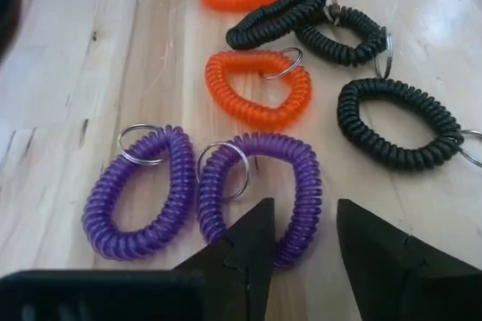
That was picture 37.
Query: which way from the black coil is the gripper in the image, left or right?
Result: left
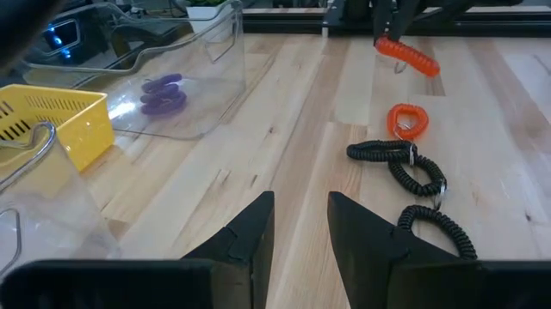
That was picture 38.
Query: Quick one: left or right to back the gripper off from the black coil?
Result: left
